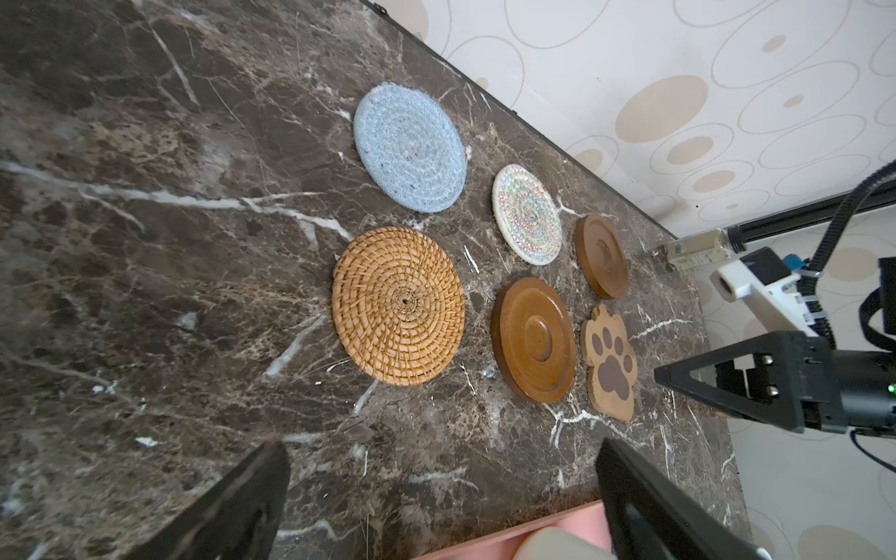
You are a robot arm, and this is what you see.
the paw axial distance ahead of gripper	23 centimetres
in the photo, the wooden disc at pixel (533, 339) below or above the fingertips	Above
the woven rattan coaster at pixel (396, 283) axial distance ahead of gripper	14 centimetres
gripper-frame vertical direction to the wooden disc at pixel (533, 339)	Down
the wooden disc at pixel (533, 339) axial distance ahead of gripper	18 centimetres
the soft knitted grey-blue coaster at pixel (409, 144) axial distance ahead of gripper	21 centimetres
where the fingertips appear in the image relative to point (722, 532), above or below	Above
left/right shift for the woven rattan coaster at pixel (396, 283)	Left by 3 centimetres
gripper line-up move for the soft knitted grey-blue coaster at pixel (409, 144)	Left by 3 centimetres, up by 6 centimetres
